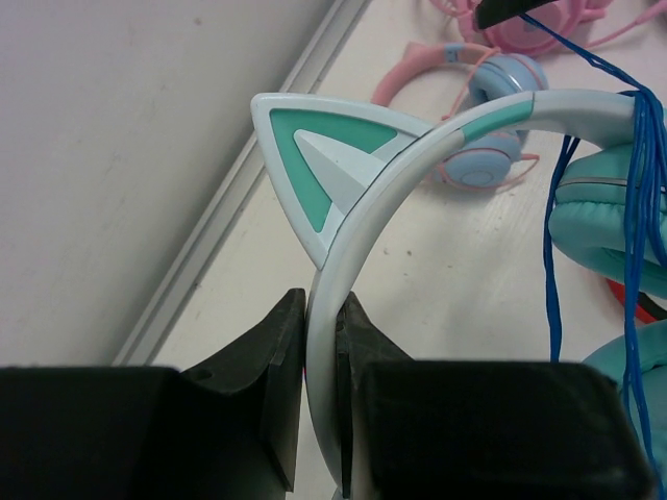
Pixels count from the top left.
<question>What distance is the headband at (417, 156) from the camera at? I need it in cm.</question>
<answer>11.6 centimeters.</answer>
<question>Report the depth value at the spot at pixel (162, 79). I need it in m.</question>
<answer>0.417 meters.</answer>
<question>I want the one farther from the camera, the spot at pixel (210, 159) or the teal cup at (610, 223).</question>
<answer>The spot at pixel (210, 159).</answer>
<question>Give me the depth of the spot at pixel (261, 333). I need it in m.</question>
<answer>0.103 meters.</answer>
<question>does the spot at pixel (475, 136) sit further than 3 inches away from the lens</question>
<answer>Yes.</answer>
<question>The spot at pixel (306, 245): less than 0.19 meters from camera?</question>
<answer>Yes.</answer>
